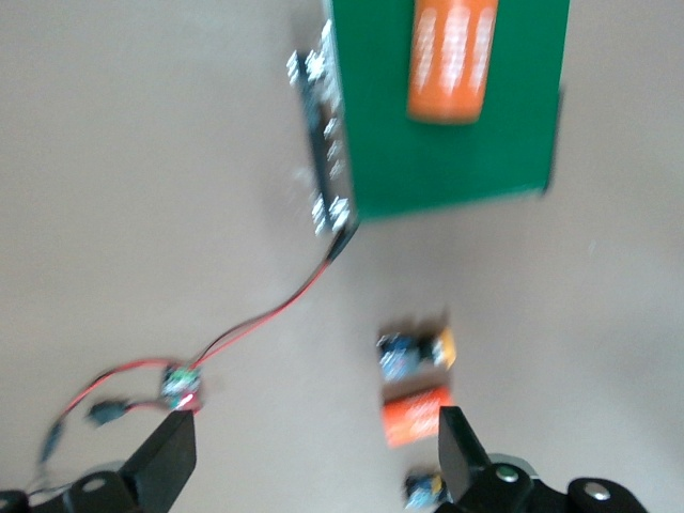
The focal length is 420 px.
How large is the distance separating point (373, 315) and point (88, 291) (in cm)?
27.5

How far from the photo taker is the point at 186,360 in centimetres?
43.3

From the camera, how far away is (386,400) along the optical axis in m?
0.502

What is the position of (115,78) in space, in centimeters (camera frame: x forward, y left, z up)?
(30.1, 16.8, 13.4)

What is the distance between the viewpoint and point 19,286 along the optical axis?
0.368m

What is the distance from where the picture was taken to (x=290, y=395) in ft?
1.563

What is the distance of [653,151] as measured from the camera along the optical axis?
0.386 m

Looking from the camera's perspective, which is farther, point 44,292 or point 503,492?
point 44,292

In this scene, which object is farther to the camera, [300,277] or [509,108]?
[300,277]

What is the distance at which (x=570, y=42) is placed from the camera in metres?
0.329

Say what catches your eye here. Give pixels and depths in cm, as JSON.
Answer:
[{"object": "orange cylinder", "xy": [417, 415], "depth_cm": 46.9}, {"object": "yellow button", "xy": [417, 351], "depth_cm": 43.3}]

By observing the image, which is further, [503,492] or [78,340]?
[78,340]

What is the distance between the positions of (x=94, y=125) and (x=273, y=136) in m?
0.135

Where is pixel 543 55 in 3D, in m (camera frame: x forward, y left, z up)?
(0.263, -0.127, 0.132)

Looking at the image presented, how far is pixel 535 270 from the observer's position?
43.6cm

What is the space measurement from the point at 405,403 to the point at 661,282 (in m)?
0.322

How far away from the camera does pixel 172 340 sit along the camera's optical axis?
41.8cm

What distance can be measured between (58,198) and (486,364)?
46.8 cm
